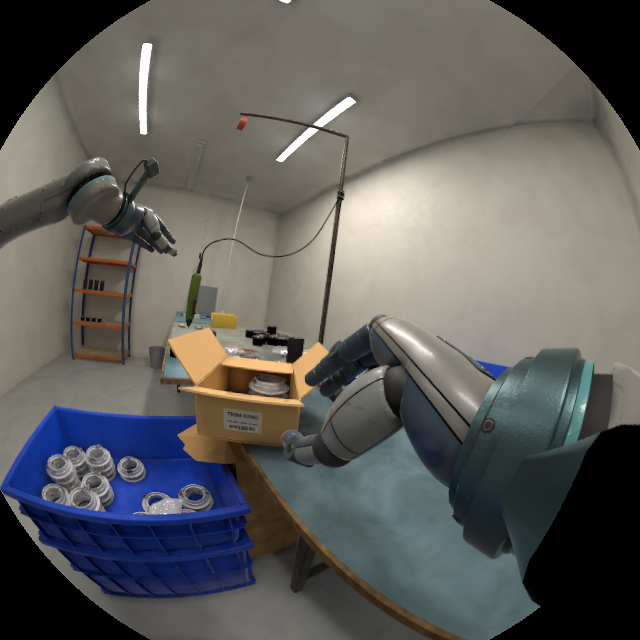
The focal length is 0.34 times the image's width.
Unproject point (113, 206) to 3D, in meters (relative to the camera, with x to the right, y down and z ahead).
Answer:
(-0.278, -0.153, 0.170)

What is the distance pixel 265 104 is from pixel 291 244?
86.32 inches

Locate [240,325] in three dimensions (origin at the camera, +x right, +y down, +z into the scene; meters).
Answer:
(-1.342, 0.093, 3.518)

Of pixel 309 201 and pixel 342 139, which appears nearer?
pixel 342 139

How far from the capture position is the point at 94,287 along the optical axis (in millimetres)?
1768

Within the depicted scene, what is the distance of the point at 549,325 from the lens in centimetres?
75.3

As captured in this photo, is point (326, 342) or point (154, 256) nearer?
point (326, 342)

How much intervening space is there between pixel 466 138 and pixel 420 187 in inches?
26.82

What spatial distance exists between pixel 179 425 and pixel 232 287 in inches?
120.41

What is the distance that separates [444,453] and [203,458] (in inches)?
22.68

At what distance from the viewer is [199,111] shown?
43.21 inches

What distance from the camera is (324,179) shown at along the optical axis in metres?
2.368

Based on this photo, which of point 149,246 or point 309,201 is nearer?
point 149,246

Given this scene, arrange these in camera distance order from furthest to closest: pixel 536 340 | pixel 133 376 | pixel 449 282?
pixel 133 376, pixel 449 282, pixel 536 340

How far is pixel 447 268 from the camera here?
4.418 feet

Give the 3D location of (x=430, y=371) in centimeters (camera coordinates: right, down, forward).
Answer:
(3.7, 1.7, 6.5)

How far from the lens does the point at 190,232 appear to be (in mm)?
2811

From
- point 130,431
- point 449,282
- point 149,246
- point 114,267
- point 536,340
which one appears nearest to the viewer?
point 149,246

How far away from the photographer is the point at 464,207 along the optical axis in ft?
3.967

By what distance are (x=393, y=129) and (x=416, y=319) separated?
1675 mm

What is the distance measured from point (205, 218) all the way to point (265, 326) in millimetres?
2125

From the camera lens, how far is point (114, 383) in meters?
1.525

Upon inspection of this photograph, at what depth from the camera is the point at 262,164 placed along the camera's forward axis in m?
2.095
